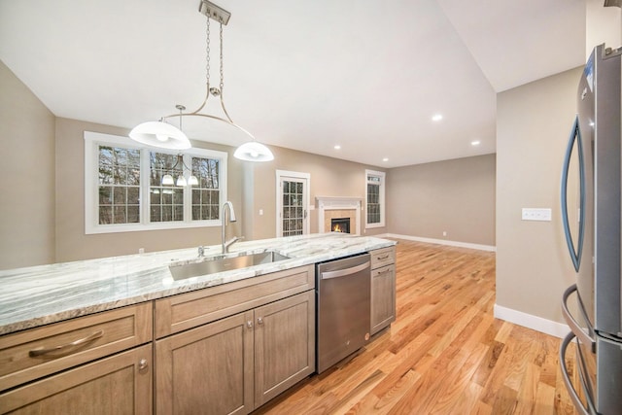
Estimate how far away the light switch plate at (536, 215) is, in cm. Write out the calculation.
Endpoints: (521, 214), (551, 214)
True size: about 31.3 cm
Size in pixels = 551 - 521 = 30 px
Focal length: about 210 px
Distance from the camera = focal length * true size / size in pixels = 210 * 31.3 / 30 = 219.1 cm
